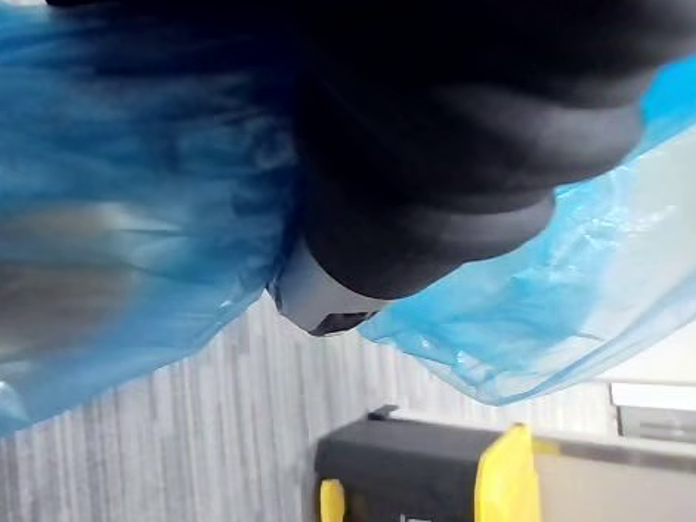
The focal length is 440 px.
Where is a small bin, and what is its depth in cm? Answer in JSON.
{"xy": [424, 502], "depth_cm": 94.4}
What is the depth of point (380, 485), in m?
1.02
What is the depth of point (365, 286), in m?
0.09
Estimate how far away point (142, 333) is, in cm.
10.1
